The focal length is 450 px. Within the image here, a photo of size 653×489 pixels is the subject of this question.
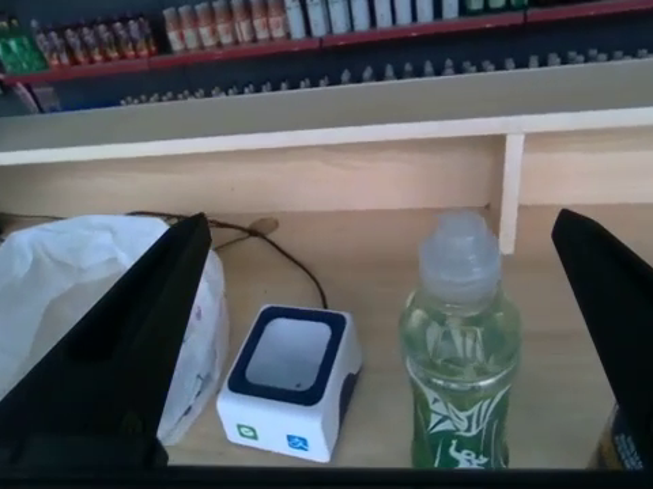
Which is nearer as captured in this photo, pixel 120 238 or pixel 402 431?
pixel 402 431

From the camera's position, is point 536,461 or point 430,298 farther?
point 536,461

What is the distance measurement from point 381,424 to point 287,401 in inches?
3.59

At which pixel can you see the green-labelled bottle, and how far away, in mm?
[459,356], 222 mm

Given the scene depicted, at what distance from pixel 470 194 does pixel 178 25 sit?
1.751 m

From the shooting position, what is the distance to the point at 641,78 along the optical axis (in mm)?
410

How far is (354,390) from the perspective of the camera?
0.416 metres

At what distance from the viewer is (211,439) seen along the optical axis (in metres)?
0.403

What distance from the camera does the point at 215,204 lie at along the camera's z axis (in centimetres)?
70.8

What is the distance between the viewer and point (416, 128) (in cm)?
40.9

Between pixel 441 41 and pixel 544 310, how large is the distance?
1677 mm

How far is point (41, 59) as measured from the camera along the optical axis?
78.50 inches

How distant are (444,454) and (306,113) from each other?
13.68 inches

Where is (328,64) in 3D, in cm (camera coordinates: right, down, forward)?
(1.2, -79.3, 195.9)

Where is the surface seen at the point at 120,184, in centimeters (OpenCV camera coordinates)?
(-32.8, -9.7, 73.0)

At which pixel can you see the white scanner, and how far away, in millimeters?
[289, 374], 369 millimeters

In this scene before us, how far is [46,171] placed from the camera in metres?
0.749

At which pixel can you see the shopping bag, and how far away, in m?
[41, 319], 0.560 m

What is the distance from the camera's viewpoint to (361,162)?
60.9 cm
